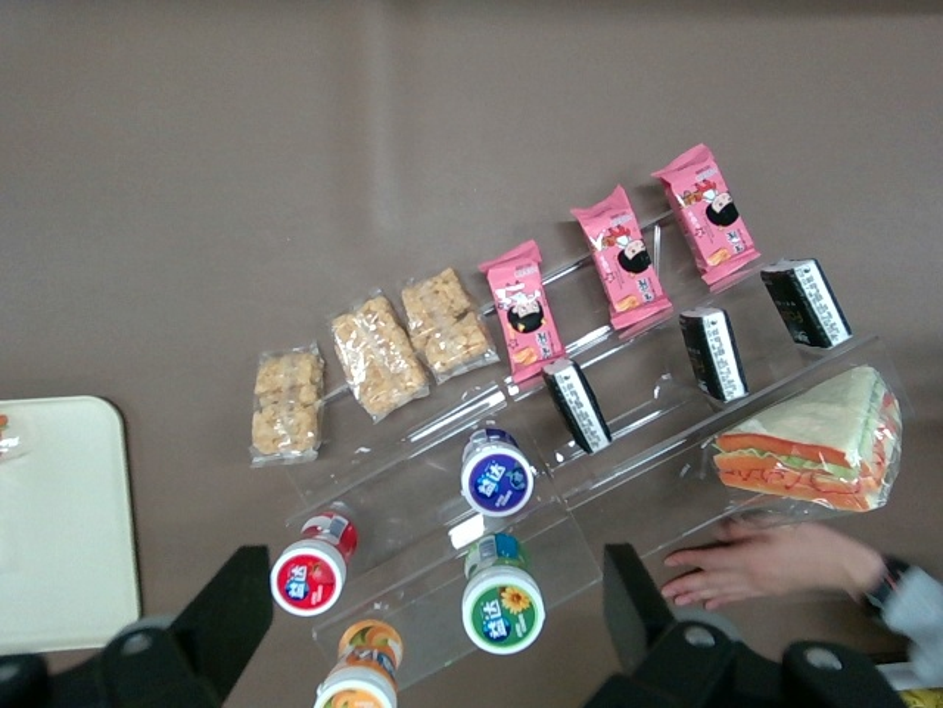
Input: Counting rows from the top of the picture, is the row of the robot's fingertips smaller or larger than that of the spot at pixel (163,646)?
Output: The row number is smaller for the robot's fingertips.
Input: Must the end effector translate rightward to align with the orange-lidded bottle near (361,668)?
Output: nope
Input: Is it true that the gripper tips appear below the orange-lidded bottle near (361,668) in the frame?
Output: Nope.
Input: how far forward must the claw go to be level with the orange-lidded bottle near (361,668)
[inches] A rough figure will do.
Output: 8 inches more.
